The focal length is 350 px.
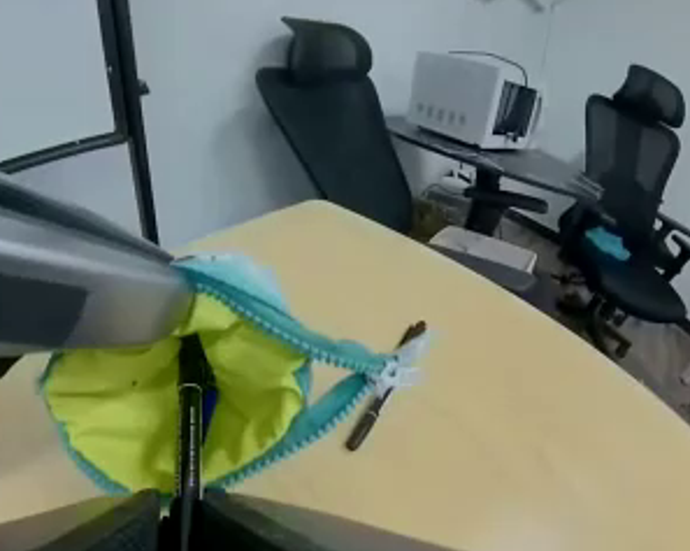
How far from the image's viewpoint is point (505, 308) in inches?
15.12

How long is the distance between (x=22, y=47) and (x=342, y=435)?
20.22 inches

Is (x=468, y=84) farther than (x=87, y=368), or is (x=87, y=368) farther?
(x=468, y=84)

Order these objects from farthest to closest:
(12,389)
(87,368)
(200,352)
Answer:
(12,389) → (200,352) → (87,368)

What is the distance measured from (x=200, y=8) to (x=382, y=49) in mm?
740

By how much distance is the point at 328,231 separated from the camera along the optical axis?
0.458 metres

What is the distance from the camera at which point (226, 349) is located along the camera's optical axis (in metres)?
0.121

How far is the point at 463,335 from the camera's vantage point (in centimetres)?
33.3

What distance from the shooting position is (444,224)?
181.2 centimetres

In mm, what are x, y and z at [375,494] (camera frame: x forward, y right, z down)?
(194, 26, 125)

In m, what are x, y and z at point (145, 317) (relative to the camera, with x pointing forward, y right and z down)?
(0.088, -0.056, 0.011)

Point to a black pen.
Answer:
(189, 461)

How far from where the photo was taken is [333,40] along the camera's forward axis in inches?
35.46

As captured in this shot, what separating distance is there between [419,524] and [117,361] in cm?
18.8

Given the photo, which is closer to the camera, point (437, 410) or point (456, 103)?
point (437, 410)

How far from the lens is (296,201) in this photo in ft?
3.969

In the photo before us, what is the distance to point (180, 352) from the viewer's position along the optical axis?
0.119 metres

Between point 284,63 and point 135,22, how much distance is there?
43.7 centimetres
